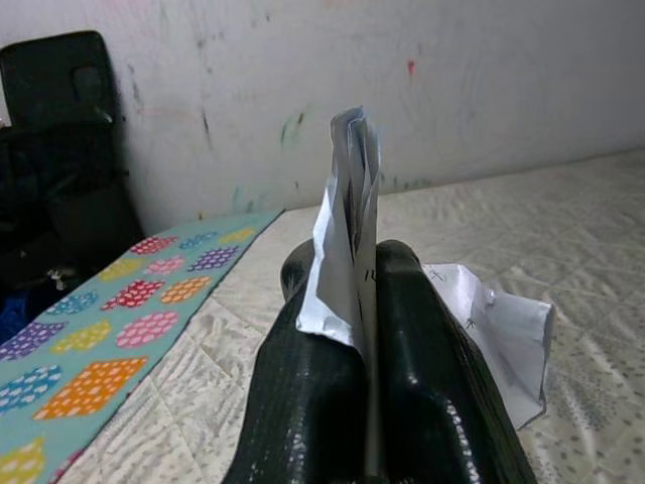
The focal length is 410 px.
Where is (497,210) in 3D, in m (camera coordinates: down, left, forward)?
(-0.071, -0.433, 1.010)

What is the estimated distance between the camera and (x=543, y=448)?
0.40 metres

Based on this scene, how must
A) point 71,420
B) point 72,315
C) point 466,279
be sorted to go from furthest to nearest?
point 72,315, point 71,420, point 466,279

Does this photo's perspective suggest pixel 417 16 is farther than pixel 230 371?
Yes

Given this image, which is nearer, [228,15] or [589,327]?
[589,327]

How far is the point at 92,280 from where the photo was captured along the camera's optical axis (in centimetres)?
118.8

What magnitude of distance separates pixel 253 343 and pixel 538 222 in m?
0.65

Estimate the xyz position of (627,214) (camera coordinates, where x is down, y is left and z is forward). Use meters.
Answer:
(-0.051, -0.622, 0.834)

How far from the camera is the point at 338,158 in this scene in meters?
0.08

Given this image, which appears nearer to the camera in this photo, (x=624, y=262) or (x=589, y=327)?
(x=589, y=327)

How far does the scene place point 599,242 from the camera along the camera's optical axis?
2.478ft

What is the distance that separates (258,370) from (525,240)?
868mm

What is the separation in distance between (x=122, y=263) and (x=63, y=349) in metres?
0.45

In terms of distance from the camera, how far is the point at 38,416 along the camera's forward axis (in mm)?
653

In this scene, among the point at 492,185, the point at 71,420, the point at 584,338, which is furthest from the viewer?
the point at 492,185

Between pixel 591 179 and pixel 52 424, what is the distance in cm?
126.1

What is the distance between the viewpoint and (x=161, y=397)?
0.62m

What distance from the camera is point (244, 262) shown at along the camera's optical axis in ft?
3.53

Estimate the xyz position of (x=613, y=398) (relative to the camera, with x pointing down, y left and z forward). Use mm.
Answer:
(168, -309, 435)

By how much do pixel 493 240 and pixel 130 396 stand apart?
0.73 m

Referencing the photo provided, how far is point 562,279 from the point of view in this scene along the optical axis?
66.7cm

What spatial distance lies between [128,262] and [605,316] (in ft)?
3.94

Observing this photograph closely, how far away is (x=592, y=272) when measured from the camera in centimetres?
66.8
